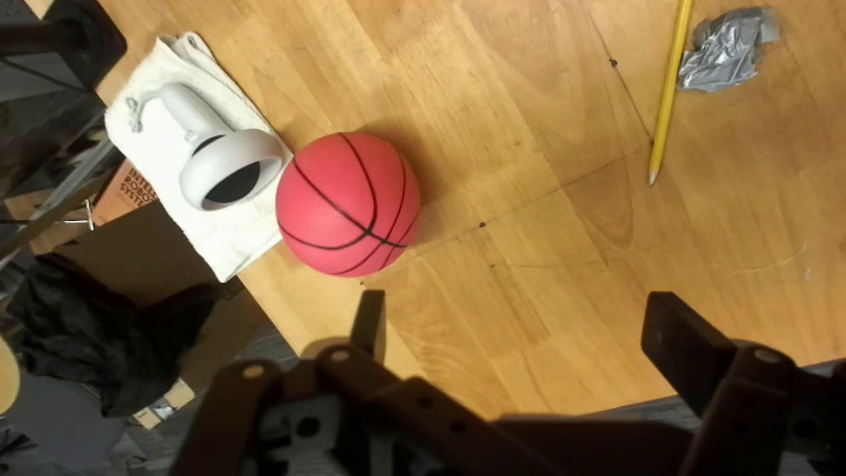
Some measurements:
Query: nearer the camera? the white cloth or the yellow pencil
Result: The yellow pencil is the nearer one.
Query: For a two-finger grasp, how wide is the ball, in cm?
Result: Best guess: 11.1 cm.
